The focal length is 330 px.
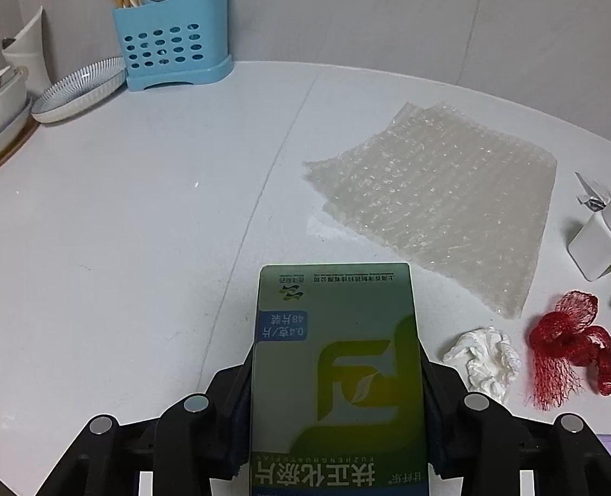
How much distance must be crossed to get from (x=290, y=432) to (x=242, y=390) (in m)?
0.018

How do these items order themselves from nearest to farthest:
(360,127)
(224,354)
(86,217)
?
(224,354) < (86,217) < (360,127)

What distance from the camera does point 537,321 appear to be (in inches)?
7.11

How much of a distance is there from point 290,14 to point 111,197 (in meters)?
0.325

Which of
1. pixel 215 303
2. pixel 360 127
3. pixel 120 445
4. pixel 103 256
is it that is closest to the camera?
pixel 120 445

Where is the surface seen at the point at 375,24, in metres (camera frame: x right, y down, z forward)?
(0.085, -0.297, 0.361)

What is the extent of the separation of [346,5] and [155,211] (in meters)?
0.347

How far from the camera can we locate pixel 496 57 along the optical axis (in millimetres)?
348

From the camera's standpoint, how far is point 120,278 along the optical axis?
205 mm

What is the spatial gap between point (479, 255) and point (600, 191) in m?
0.245

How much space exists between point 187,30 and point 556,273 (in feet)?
1.533

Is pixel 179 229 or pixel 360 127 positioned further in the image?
pixel 360 127

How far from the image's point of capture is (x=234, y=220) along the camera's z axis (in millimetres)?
235

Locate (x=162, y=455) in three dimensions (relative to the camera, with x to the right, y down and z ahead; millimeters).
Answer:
(-32, 44, 57)

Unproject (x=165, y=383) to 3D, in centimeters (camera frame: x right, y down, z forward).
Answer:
(-7.9, 7.4, 16.2)

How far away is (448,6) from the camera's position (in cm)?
31.5

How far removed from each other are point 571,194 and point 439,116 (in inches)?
6.84

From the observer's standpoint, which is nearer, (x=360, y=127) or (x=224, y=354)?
(x=224, y=354)

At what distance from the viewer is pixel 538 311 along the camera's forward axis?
7.26 inches

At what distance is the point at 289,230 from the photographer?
229mm

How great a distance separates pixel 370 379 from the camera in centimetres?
8.4

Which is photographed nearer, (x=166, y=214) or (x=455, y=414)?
(x=455, y=414)

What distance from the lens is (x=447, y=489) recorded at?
123 mm
